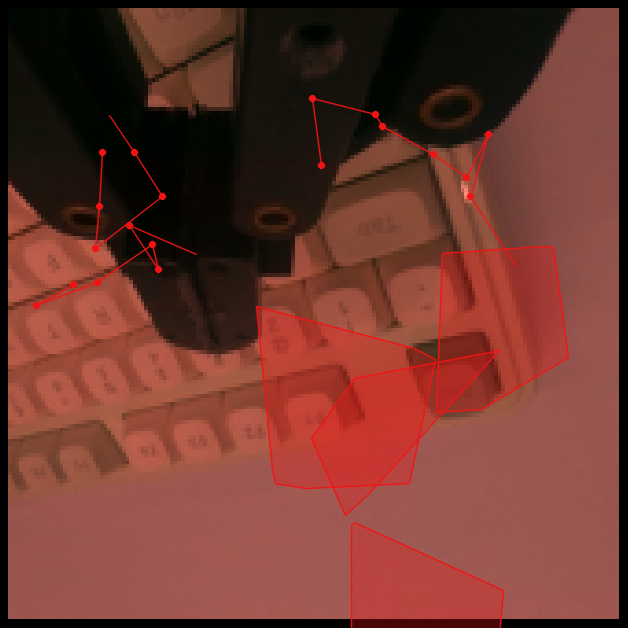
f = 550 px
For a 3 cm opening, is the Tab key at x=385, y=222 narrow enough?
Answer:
yep
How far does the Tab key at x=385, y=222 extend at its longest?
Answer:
2.6 cm
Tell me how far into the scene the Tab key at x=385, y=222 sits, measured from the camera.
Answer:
12.2 cm
